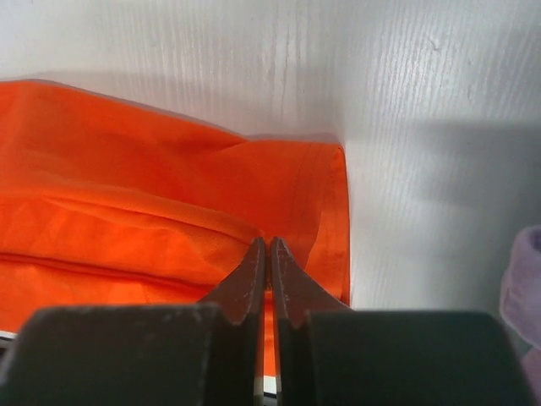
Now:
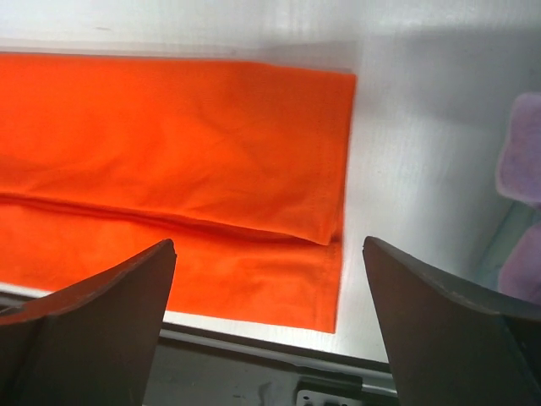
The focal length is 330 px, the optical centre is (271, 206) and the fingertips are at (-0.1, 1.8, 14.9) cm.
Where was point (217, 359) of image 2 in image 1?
out of view
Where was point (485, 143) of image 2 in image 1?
[491, 224]
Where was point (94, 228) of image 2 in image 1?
[107, 287]
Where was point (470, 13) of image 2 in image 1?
[471, 108]
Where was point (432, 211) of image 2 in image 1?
[439, 283]
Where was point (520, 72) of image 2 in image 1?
[523, 163]
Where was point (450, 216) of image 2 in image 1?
[458, 287]
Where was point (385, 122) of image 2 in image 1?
[388, 204]
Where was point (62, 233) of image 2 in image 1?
[76, 291]
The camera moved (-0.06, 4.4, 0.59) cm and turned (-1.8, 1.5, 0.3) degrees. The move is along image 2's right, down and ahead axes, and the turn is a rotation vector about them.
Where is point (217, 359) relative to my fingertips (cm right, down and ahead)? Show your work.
Same point in image 1: out of view, so can't triangulate
Estimated depth ≈ 35.3 cm
Right of the camera = (x − centre x) × depth / focal length = (217 − 271) × 35.3 / 330 = -5.8 cm
Down from the camera = (y − centre y) × depth / focal length = (359 − 206) × 35.3 / 330 = 16.4 cm
From the fingertips = (right, down, depth) − fingertips = (-5.8, 16.4, 35.3) − (-0.1, 1.8, 14.9) = (-5.7, 14.6, 20.4) cm
Between the fingers? no
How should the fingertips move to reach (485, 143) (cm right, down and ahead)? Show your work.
Same point in image 1: (491, 224)
Lens distortion: small
With the camera's turn undone = (491, 224) rotated by (1.8, -1.5, -0.3) degrees = (479, 212)
Parallax in y = 212 − 143 = 69 px
Pixels from centre = 212 − 206 = 6 px
Depth = (focal length × move down − pixels from centre × move ahead) / parallax = (330 × 4.4 − 6 × 0.59) / 69 = (1452 − 3.54) / 69 = 1448.46 / 69 = 21.0 cm
Right of the camera ≈ 13.8 cm
Down from the camera ≈ -4.0 cm
From the fingertips = (right, down, depth) − fingertips = (13.8, -4.0, 21.0) − (-0.1, 1.8, 14.9) = (13.9, -5.8, 6.1) cm
Between the fingers? no
